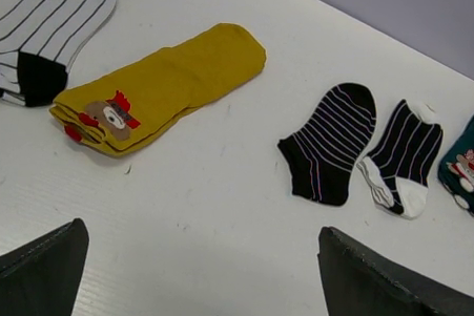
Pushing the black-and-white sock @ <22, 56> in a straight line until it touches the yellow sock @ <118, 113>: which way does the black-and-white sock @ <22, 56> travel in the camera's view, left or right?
right

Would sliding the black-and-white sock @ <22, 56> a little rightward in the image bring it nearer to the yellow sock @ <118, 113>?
yes

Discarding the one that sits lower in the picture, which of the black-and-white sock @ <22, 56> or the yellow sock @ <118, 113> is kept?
the black-and-white sock

